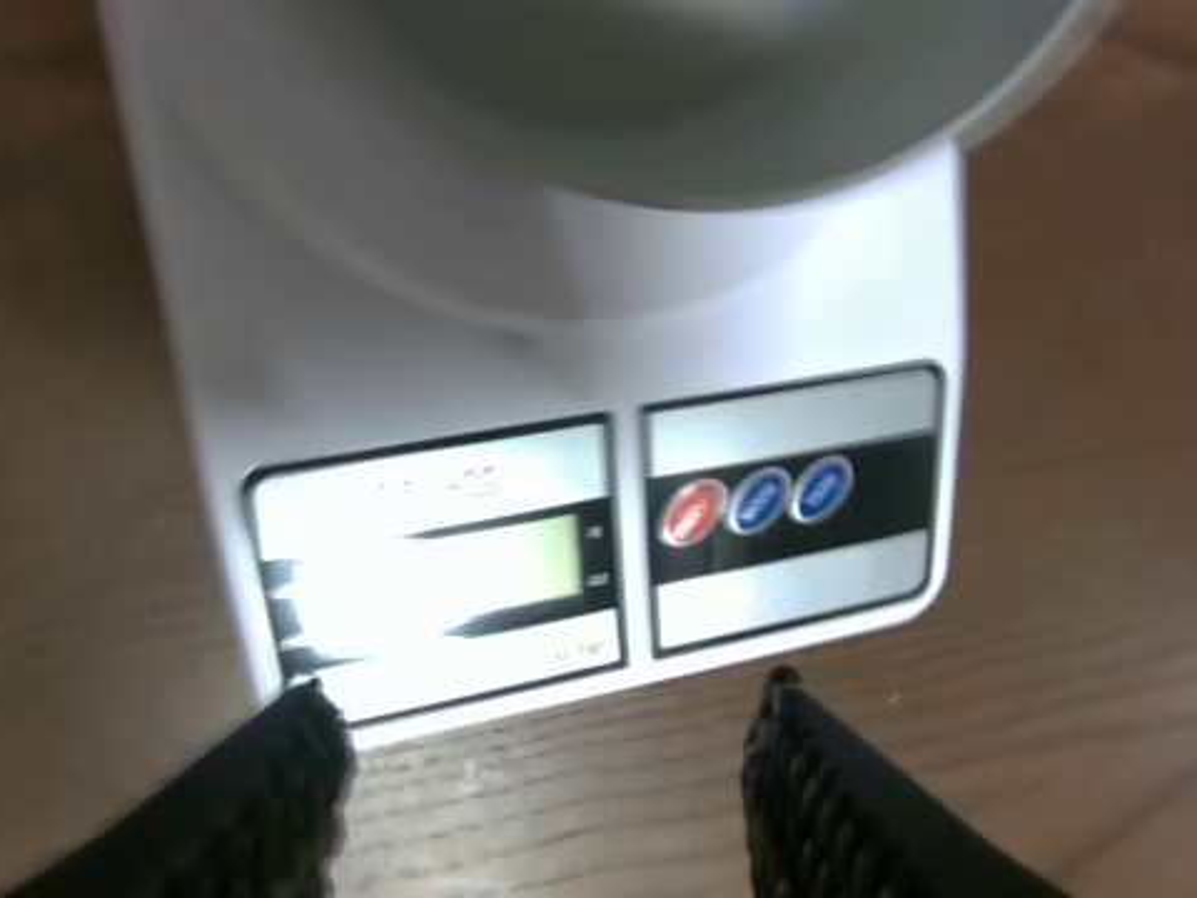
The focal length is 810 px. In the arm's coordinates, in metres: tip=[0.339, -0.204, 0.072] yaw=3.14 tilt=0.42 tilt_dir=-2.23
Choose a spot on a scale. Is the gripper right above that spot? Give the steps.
Scale: pixel (574, 410)
Going straight down, the gripper lands at: (459, 585)
Gap right in the picture ≈ 0.021 m
Gap up in the picture ≈ 0.034 m
Picture right, in the arm's axes = (cos(yaw), sin(yaw)) = (cos(3.14), sin(3.14)) = (-1.000, 0.002)
Picture up, in the arm's axes = (-sin(yaw), cos(yaw)) = (-0.002, -1.000)
Move = gap right · picture right + gap up · picture up = 0.021 · (-1.000, 0.002) + 0.034 · (-0.002, -1.000) = (-0.021, -0.034) m
Target = tip + move = (0.339, -0.204) + (-0.021, -0.034) = (0.318, -0.238) m
Distance to move = √((-0.021)² + (-0.034)²) = 0.040 m
Lined up (within 0.02 m)? 0.040 ≥ 0.02, so no
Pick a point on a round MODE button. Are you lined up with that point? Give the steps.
Round MODE button: pixel (824, 487)
Going straight down, the gripper lands at: (459, 585)
Gap right in the picture ≈ 0.077 m
Gap up in the picture ≈ 0.017 m
Picture right, in the arm's axes = (cos(yaw), sin(yaw)) = (cos(3.14), sin(3.14)) = (-1.000, 0.002)
Picture up, in the arm's axes = (-sin(yaw), cos(yaw)) = (-0.002, -1.000)
Move = gap right · picture right + gap up · picture up = 0.077 · (-1.000, 0.002) + 0.017 · (-0.002, -1.000) = (-0.077, -0.017) m
Target = tip + move = (0.339, -0.204) + (-0.077, -0.017) = (0.262, -0.221) m
Distance to move = √((-0.077)² + (-0.017)²) = 0.079 m
Lined up (within 0.02 m)? 0.079 ≥ 0.02, so no
